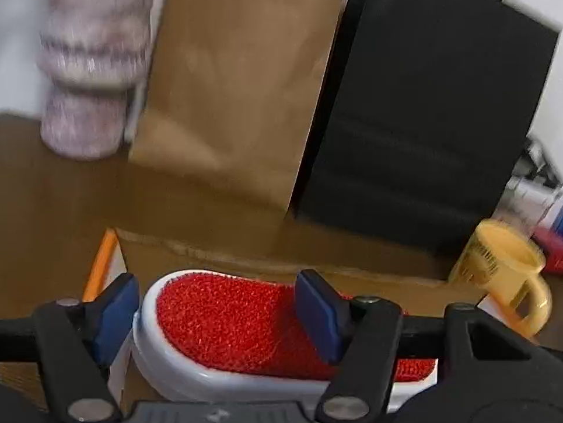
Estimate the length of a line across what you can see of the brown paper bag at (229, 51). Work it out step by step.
Actual size ≈ 20.3 cm
Opposite edges: (158, 32), (323, 77)
Size in pixels = √((323 - 158)² + (77 - 32)²) = 171 px
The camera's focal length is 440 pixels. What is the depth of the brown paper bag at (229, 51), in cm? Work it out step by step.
Distance from the camera = focal length × actual size / size in pixels = 440 × 20.3 / 171 = 52.2 cm
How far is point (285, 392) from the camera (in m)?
0.125
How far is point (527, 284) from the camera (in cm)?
35.9
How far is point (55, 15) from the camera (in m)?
0.424
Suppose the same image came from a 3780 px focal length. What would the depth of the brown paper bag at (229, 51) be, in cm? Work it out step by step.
Distance from the camera = focal length × actual size / size in pixels = 3780 × 20.3 / 171 = 448.7 cm
